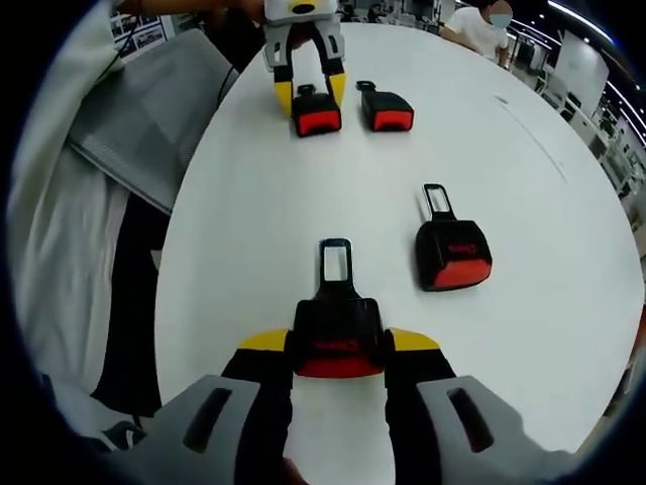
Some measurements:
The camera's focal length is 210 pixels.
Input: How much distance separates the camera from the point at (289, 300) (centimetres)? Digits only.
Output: 14.5
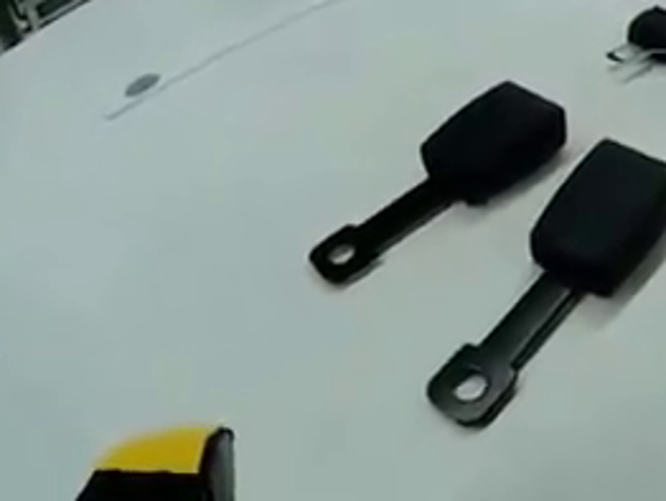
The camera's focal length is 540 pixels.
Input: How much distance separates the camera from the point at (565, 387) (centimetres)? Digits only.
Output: 19.8
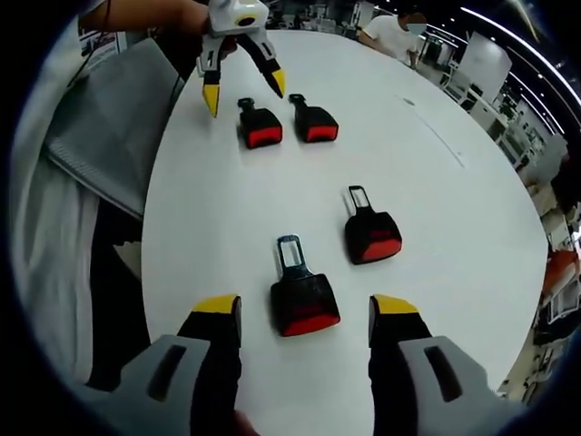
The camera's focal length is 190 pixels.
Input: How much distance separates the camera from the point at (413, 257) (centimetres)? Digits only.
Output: 20.0
